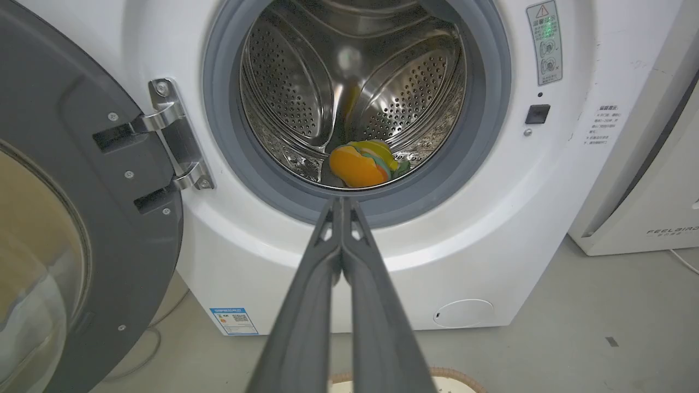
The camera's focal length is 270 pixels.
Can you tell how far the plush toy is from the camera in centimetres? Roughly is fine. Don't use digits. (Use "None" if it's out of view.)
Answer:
Fifty-nine centimetres.
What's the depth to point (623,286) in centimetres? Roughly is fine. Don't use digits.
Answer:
Sixty-three centimetres.
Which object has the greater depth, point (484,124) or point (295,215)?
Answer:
Point (295,215).
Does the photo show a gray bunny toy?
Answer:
No.
